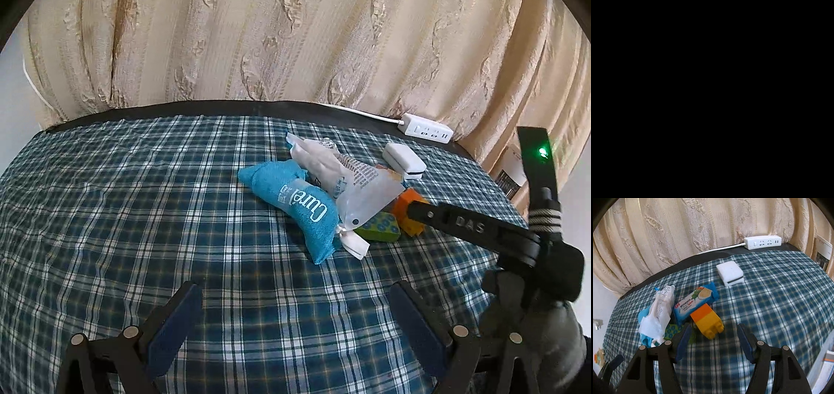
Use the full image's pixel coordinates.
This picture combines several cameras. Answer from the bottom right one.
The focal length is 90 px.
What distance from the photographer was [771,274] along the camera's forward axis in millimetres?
188

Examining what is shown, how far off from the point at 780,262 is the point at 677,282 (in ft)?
1.058

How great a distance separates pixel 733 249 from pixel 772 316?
286 millimetres

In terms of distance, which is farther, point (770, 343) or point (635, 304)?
point (635, 304)

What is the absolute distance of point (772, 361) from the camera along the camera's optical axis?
0.088 meters

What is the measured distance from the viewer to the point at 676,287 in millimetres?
251

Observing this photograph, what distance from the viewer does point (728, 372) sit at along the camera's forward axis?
0.098 m

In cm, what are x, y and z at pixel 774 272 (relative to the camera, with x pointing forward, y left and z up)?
(19.0, -15.5, 7.1)

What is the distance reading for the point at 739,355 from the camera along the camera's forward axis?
11.1cm

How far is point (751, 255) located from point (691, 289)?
220 millimetres

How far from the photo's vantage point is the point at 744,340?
0.271 feet

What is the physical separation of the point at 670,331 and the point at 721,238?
0.346 meters

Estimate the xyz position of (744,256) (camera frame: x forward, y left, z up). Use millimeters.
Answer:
(267, -100, 142)

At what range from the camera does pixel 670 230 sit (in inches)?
9.27

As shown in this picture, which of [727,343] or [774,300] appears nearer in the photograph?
[727,343]

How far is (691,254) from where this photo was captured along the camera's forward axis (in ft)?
1.118

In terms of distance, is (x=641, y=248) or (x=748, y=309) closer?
(x=748, y=309)
